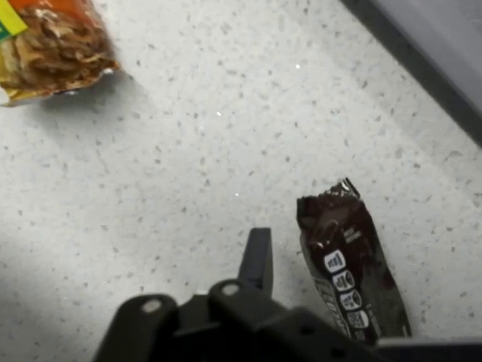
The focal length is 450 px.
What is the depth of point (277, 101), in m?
0.184
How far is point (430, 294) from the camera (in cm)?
20.0
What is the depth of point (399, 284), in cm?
20.0
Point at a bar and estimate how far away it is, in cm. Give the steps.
Location: (355, 272)
Edges: (313, 281), (383, 254)
Size in pixels = sqrt((383 - 313)^2 + (281 - 254)^2) = 75 px
Real size ≈ 3.0 cm
Depth = focal length * real size / size in pixels = 450 * 3.0 / 75 = 18.0 cm
